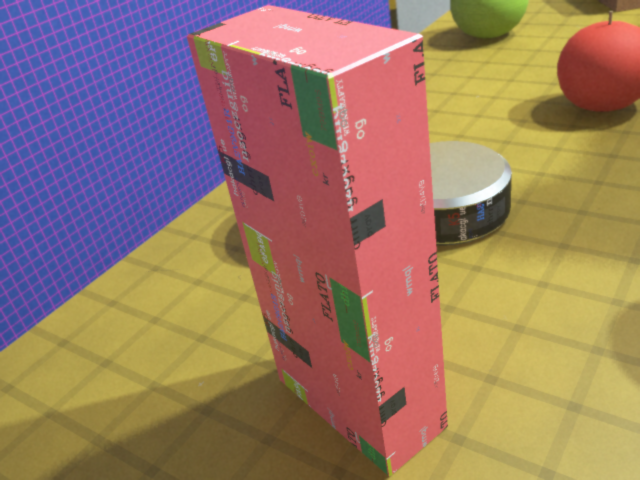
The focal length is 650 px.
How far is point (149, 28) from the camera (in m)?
0.642
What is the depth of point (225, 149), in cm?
25.6
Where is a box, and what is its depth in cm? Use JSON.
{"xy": [335, 214], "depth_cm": 21.2}
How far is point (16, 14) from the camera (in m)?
0.528
